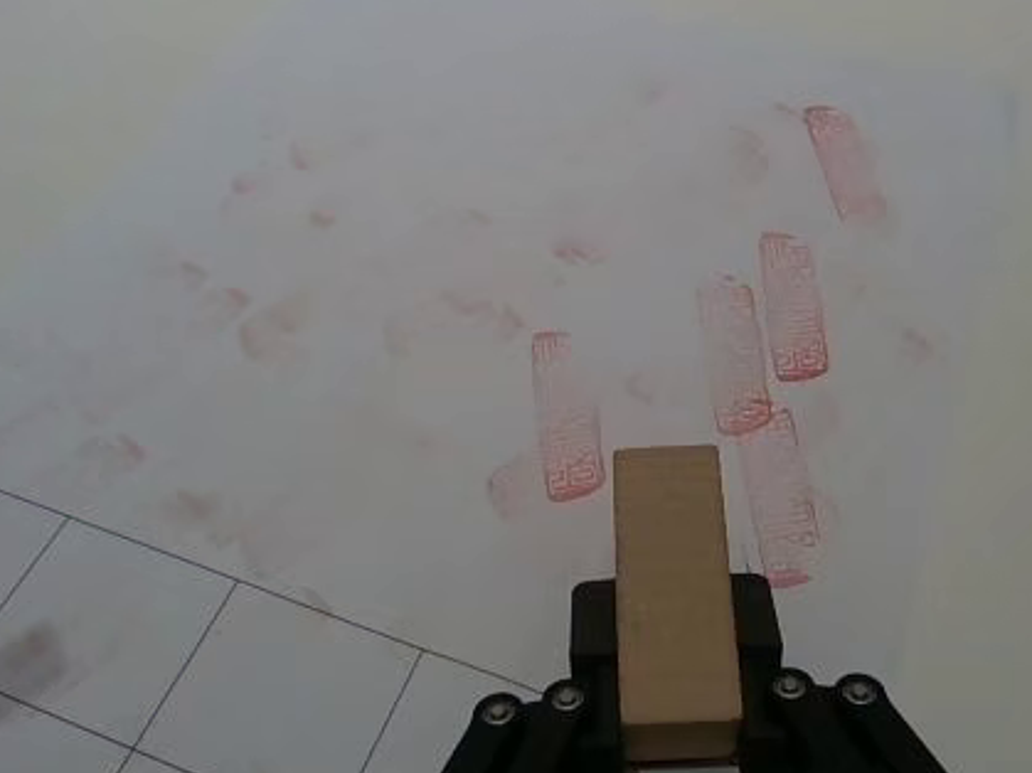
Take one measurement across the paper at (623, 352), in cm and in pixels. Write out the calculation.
Actual size ≈ 20.8 cm
Edges: (71, 230), (944, 423)
Size in pixels = sqrt((944 - 71)^2 + (423 - 230)^2) = 894 px
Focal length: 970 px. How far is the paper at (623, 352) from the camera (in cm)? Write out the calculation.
Depth = focal length * actual size / size in pixels = 970 * 20.8 / 894 = 22.6 cm
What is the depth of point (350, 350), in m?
0.216
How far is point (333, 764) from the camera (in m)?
0.170
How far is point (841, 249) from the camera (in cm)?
23.0
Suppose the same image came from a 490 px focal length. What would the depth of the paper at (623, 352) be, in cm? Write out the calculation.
Depth = focal length * actual size / size in pixels = 490 * 20.8 / 894 = 11.4 cm
